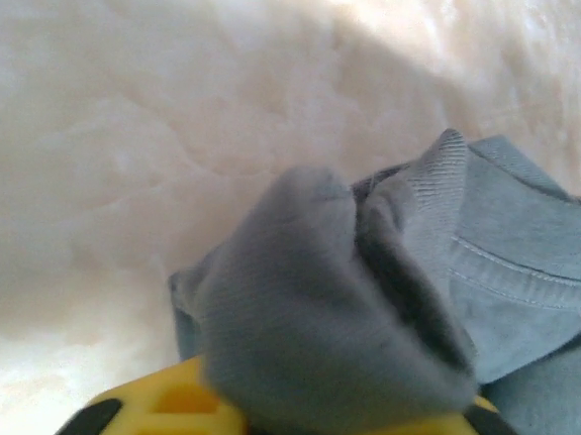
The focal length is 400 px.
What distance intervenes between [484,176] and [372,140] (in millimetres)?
55

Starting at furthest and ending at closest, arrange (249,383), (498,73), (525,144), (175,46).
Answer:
(525,144) → (498,73) → (175,46) → (249,383)

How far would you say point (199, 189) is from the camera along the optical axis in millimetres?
137

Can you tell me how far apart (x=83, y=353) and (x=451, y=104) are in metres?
0.213

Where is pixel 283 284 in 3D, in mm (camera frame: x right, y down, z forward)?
(-1, 12, 69)

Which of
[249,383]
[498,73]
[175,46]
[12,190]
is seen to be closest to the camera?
[249,383]

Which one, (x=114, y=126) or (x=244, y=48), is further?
(x=244, y=48)

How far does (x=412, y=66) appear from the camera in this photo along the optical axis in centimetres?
20.2

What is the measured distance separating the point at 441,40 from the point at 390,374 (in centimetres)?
20.7

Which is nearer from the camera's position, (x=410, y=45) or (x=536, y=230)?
(x=536, y=230)

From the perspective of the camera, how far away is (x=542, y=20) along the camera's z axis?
0.941ft

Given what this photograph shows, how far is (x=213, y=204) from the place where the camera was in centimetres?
14.0

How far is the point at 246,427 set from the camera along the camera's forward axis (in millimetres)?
62

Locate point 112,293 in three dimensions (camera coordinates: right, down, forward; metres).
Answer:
(-0.055, 0.023, 0.121)

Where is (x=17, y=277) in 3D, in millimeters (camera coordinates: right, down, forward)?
(-74, 16, 107)

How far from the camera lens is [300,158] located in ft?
0.531

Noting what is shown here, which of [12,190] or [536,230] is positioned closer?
[12,190]

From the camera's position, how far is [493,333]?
0.149m

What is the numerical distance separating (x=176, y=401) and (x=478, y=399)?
0.053 metres

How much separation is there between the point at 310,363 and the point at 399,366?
0.046ft

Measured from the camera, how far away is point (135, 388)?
0.068 metres

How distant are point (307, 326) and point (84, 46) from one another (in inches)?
4.17

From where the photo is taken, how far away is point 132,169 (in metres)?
0.124
